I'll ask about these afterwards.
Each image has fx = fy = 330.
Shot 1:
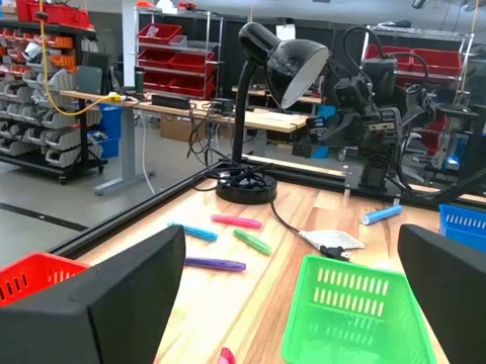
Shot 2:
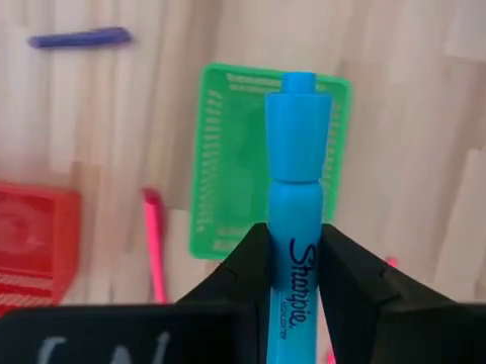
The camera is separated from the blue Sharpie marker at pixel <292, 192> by 9 centimeters.
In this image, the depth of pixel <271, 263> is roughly 9 centimeters.
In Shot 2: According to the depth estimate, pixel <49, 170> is 32 centimeters from the camera.
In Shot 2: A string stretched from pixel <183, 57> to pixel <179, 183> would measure 12 centimeters.
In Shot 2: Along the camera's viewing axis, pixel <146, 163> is 32 centimeters out.
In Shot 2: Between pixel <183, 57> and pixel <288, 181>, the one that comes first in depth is pixel <288, 181>.
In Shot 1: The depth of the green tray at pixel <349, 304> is 36 centimeters.
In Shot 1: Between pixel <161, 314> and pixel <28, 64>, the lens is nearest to pixel <161, 314>.
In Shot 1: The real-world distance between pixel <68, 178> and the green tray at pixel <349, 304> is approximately 308 centimeters.
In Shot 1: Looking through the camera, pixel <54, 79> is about 260 centimeters away.
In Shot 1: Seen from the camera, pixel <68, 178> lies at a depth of 296 centimeters.
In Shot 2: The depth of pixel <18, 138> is 32 centimeters.
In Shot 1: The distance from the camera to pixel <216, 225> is 55 centimeters.
